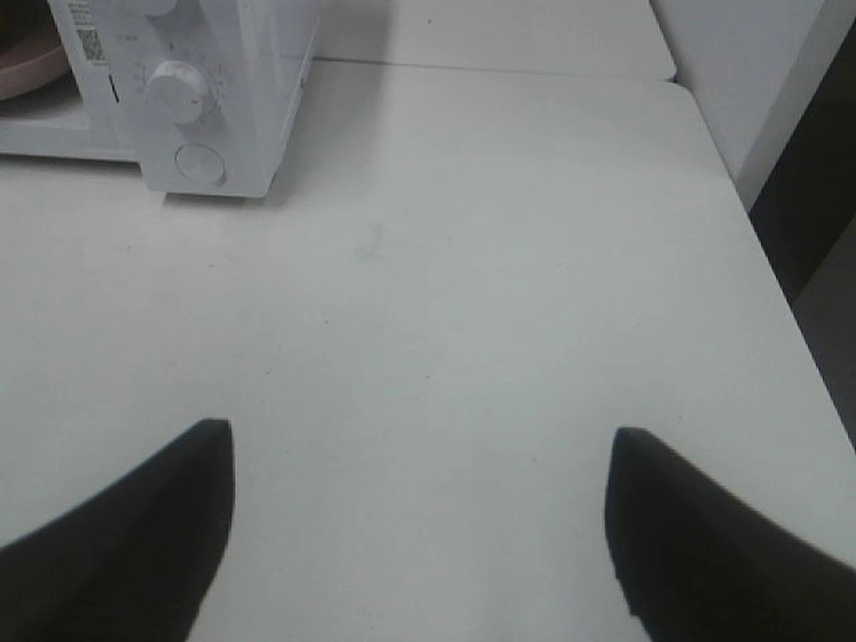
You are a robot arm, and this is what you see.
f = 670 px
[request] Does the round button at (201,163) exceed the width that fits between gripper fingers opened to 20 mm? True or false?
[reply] true
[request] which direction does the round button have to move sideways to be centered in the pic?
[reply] right
